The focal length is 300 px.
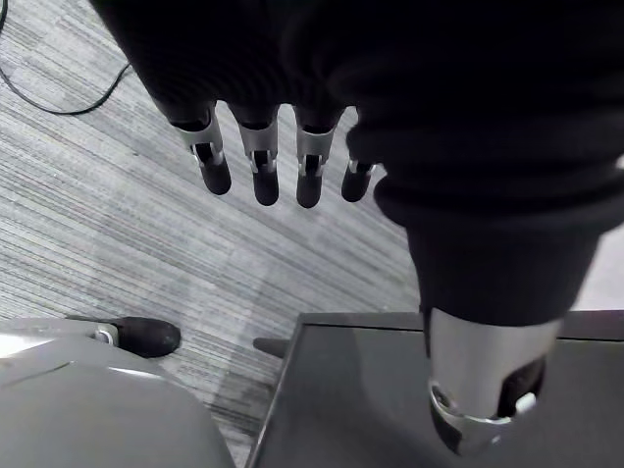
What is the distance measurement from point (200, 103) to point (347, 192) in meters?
0.092

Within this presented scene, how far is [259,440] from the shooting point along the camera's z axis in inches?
13.88

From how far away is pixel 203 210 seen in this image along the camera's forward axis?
0.614 m

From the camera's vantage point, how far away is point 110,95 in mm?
581

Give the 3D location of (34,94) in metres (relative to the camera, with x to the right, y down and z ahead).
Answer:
(-0.494, -0.248, 0.534)

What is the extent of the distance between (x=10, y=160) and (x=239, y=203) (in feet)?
1.254

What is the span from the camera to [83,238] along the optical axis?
0.520 metres

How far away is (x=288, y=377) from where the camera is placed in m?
0.366

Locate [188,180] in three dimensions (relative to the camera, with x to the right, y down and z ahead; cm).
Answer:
(-25.3, -11.0, 61.2)

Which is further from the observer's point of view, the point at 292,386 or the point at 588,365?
the point at 292,386

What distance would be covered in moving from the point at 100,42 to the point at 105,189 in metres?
0.298

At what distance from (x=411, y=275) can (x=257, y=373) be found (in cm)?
48.6

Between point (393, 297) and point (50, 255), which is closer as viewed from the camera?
point (50, 255)

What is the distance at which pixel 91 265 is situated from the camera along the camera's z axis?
1.695ft

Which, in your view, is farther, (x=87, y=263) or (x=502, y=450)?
(x=87, y=263)

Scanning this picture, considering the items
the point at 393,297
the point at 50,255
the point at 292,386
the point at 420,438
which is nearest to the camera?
the point at 420,438

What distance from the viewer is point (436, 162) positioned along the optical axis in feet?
0.147

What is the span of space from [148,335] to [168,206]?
0.796 feet

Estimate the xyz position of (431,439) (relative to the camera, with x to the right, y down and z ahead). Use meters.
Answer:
(0.075, 0.130, 0.177)

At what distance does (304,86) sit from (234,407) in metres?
0.650

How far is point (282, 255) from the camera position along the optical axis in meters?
0.669

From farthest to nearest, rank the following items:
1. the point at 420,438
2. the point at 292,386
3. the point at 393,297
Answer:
the point at 393,297
the point at 292,386
the point at 420,438

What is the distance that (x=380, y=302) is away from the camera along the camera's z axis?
2.501ft
